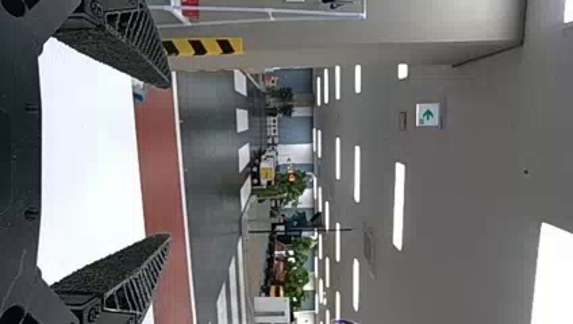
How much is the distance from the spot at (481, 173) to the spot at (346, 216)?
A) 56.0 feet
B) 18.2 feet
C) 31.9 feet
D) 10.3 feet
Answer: B
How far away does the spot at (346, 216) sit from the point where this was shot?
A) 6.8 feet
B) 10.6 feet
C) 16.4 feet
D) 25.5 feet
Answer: D
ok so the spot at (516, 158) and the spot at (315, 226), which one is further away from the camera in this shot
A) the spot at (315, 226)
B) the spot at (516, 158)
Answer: A
